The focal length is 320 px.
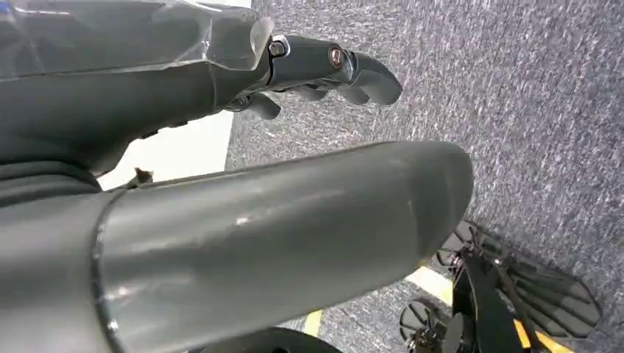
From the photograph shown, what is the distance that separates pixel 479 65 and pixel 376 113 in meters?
0.211

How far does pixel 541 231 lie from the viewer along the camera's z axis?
0.461 meters

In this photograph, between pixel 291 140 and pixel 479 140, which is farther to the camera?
pixel 291 140

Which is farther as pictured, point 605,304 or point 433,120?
point 433,120

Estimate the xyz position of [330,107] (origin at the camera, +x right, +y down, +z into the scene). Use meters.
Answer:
(0.030, -0.168, 0.752)

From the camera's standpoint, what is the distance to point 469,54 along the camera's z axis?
52.6 cm

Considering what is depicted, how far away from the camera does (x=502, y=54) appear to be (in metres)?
0.490

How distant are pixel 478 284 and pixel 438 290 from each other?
22.3cm

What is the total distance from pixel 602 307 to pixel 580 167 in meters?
0.191

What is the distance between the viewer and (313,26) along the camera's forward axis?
0.775 m

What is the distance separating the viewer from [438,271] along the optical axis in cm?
57.7

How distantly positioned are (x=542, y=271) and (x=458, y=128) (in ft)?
0.833

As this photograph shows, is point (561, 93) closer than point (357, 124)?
Yes

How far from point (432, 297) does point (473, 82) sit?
39.1cm

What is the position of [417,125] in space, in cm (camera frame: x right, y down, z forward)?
(19.0, -10.0, 59.8)

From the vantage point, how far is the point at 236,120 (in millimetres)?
1037

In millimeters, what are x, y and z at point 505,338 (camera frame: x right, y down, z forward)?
(177, 152, 294)

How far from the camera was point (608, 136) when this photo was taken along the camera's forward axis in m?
0.407

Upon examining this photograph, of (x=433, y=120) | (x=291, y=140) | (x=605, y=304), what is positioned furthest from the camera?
(x=291, y=140)

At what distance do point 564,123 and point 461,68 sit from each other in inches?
7.06

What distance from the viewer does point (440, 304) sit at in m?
0.577

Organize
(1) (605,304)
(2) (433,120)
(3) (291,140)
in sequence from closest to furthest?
(1) (605,304) < (2) (433,120) < (3) (291,140)

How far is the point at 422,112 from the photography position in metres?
0.589
